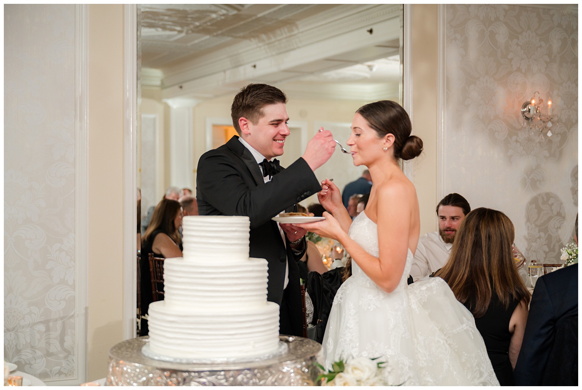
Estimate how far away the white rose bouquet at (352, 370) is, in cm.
142.0
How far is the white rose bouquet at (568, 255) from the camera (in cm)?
354.9
